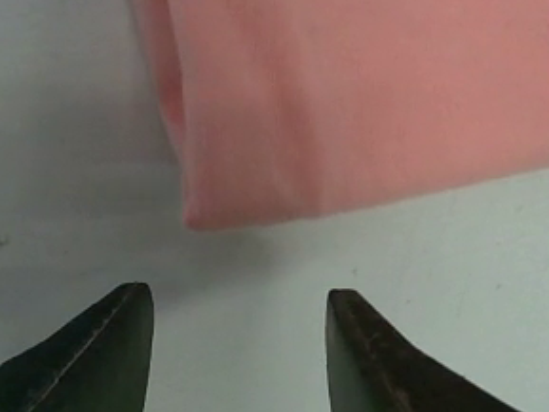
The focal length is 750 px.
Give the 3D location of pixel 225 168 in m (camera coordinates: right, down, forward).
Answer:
(-0.009, -0.007, 0.140)

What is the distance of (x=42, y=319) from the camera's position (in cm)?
15.9

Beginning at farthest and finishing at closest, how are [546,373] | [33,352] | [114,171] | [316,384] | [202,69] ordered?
1. [546,373]
2. [316,384]
3. [114,171]
4. [202,69]
5. [33,352]

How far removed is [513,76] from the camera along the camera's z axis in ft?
0.543

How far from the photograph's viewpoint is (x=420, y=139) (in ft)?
0.517

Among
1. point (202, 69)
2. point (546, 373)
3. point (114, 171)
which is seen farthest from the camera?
point (546, 373)

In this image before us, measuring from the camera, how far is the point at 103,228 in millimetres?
159

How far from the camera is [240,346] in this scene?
185 mm

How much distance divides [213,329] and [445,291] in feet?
0.227

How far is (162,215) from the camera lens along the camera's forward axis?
164mm

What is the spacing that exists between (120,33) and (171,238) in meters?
0.047

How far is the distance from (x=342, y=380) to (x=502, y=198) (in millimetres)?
98

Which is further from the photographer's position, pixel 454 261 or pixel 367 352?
pixel 454 261

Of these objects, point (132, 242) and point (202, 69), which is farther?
point (132, 242)

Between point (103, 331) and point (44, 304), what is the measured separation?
48mm

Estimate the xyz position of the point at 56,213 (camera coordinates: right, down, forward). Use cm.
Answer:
(-4.5, 0.2, 15.3)

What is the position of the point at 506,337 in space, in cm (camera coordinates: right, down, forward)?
(7.1, 4.0, 22.6)

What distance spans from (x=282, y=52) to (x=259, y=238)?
5.1 centimetres

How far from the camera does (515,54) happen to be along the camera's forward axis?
0.165m

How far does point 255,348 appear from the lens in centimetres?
18.7

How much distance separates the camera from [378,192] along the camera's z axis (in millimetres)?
156

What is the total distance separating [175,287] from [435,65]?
76 mm

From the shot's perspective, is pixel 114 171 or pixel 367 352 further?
pixel 114 171
